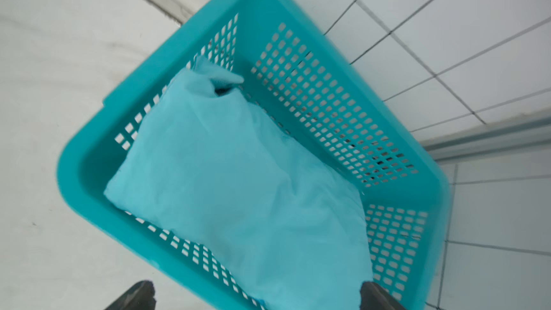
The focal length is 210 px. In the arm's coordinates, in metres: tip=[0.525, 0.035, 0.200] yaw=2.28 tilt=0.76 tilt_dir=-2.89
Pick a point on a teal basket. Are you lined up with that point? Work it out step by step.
Teal basket: pixel (324, 89)
Where the gripper would land, going straight down: (221, 260)
Offset right in the picture ≈ 0.115 m
Offset up in the picture ≈ 0.170 m
Picture right, in the arm's axes = (cos(yaw), sin(yaw)) = (cos(2.28), sin(2.28)) = (-0.651, 0.759)
Picture up, in the arm's axes = (-sin(yaw), cos(yaw)) = (-0.759, -0.651)
Move = offset right · picture right + offset up · picture up = 0.115 · (-0.651, 0.759) + 0.170 · (-0.759, -0.651) = (-0.204, -0.023) m
Target = tip + move = (0.525, 0.035) + (-0.204, -0.023) = (0.321, 0.012) m
Distance to move = √((-0.204)² + (-0.023)²) = 0.205 m
Lined up (within 0.02 m)? 0.205 ≥ 0.02, so no
